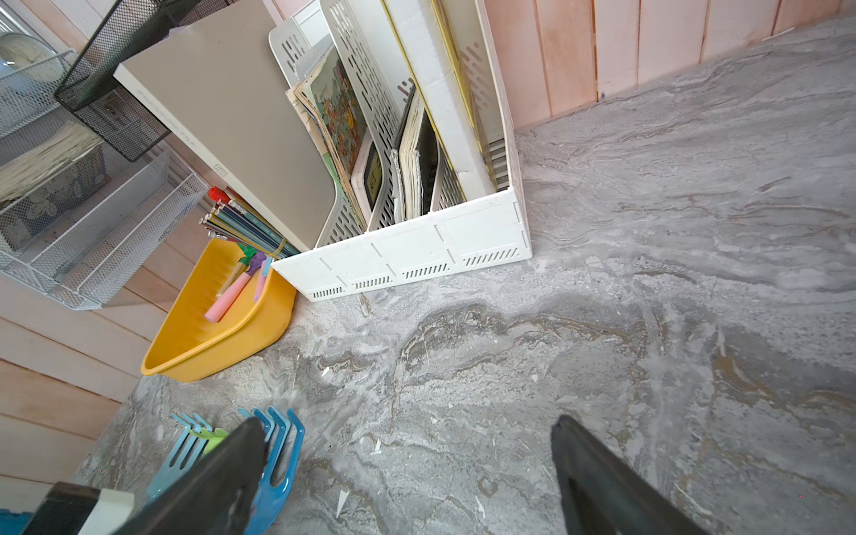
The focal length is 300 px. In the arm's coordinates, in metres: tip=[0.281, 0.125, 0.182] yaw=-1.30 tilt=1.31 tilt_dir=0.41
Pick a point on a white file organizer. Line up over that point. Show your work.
White file organizer: at (474, 235)
Spot straight below the gripper: (535, 523)
Gap right in the picture ≈ 0.011 m (measured parallel to the ground, though from here the point appears left of the landing spot)
Gap up in the picture ≈ 0.217 m
Picture right, in the arm's axes = (cos(yaw), sin(yaw)) = (cos(-1.30), sin(-1.30)) = (0.267, -0.964)
Picture up, in the arm's axes = (-sin(yaw), cos(yaw)) = (0.964, 0.267)
Move = gap right × picture right + gap up × picture up = 0.011 × (0.267, -0.964) + 0.217 × (0.964, 0.267) = (0.212, 0.047) m
Goal = tip + move = (0.281, 0.125) + (0.212, 0.047) = (0.493, 0.172) m
Length of the move = √(0.212² + 0.047²) = 0.217 m
Already lined up (within 0.02 m)? 0.217 ≥ 0.02, so no
